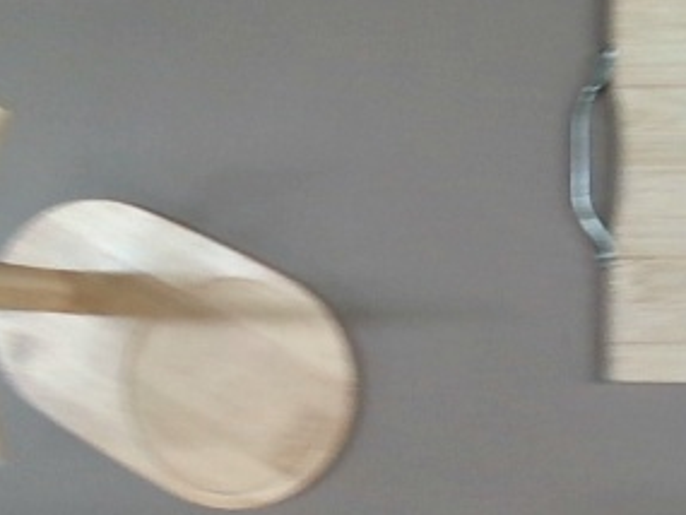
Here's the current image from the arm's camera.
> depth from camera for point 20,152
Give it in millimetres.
about 557 millimetres
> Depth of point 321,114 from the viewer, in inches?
about 20.9 inches
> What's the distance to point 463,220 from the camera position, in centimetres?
about 51.6 centimetres
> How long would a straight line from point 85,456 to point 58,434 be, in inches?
about 0.8 inches
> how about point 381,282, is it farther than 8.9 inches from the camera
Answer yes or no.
yes
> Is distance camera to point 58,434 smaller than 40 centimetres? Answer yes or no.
no
